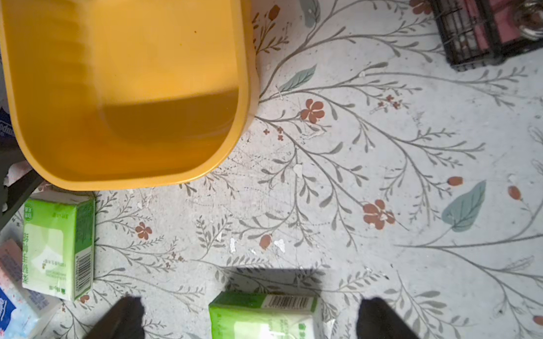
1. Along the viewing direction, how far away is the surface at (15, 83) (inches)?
Around 8.2 inches
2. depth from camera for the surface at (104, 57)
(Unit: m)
Around 0.250 metres
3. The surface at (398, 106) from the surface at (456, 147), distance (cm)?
Around 4.1 centimetres
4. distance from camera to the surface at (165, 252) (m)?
Around 0.274 metres
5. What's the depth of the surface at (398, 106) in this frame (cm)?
Around 21.4 centimetres
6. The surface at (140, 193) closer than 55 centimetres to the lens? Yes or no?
Yes
